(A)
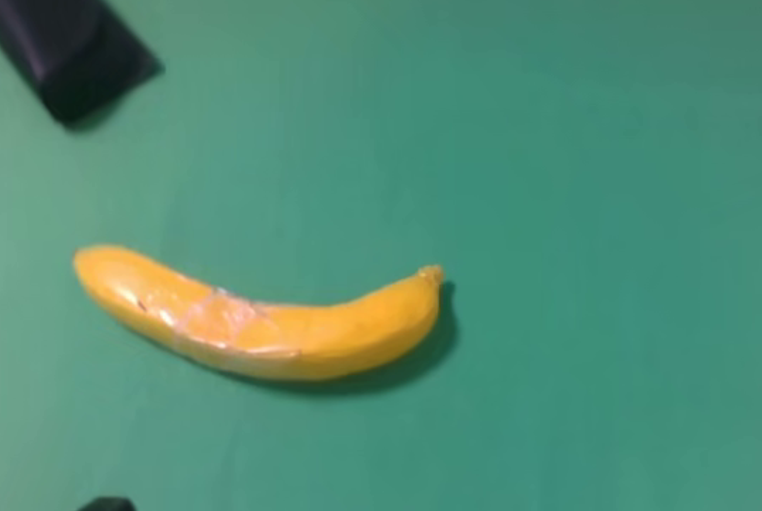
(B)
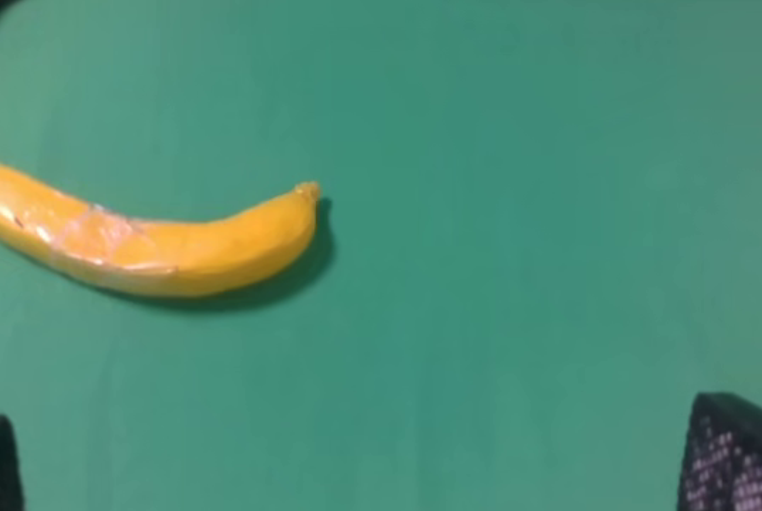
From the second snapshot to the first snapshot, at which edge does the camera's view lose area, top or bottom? bottom
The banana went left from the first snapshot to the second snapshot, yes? yes
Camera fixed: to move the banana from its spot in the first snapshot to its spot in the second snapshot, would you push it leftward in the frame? yes
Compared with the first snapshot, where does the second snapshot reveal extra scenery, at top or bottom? bottom
